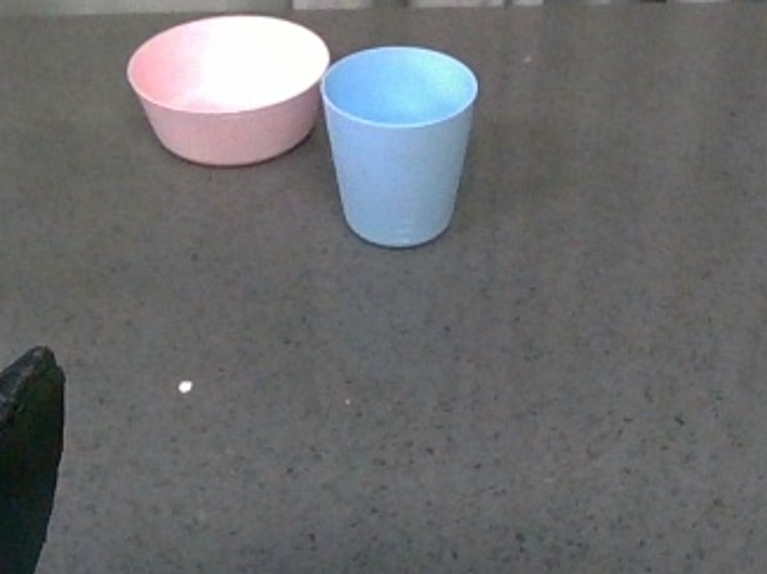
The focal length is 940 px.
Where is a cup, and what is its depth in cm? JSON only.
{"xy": [398, 102], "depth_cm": 50.1}
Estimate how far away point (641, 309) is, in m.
0.45
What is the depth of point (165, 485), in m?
0.36
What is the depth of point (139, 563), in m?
0.34
